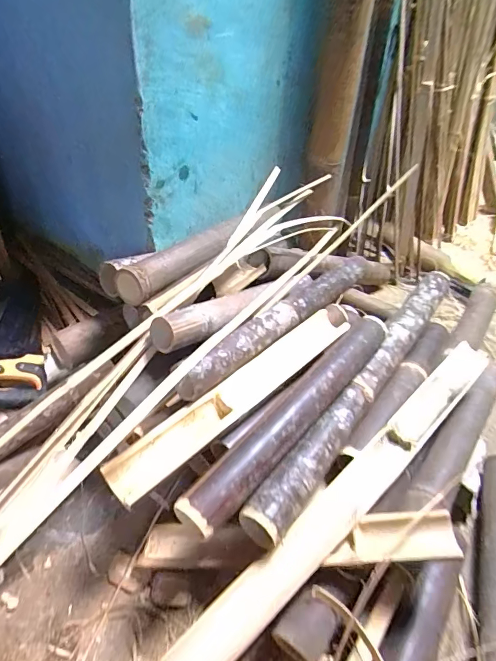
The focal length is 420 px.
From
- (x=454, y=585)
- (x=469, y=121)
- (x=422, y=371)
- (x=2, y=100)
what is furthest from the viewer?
(x=469, y=121)

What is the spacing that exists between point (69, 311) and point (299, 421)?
608 millimetres

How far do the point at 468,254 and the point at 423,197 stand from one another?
0.239 m

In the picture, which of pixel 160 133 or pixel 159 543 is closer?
pixel 159 543

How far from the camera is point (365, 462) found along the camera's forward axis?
622mm

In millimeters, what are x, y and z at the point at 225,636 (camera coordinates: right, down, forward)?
(-26, 359, 488)

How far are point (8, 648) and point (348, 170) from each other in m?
1.249

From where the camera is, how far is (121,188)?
833 millimetres

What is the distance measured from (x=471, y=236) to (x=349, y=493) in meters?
1.170

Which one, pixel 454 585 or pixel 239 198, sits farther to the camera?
pixel 239 198

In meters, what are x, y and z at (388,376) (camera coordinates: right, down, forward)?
(0.246, 0.080, 0.730)

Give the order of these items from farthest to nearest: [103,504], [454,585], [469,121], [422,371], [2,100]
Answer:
1. [469,121]
2. [2,100]
3. [422,371]
4. [103,504]
5. [454,585]

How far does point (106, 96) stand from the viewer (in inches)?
30.34

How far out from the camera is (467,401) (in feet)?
2.413

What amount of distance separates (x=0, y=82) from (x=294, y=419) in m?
0.961

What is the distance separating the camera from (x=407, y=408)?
2.179 ft

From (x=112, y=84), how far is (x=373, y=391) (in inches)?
27.95

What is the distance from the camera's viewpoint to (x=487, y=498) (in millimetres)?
708

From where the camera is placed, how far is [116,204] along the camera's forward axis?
0.867 metres

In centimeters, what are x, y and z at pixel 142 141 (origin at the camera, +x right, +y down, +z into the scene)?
(-18.0, -32.2, 71.1)

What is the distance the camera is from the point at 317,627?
1.743ft

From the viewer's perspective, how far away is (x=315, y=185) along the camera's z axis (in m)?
0.940
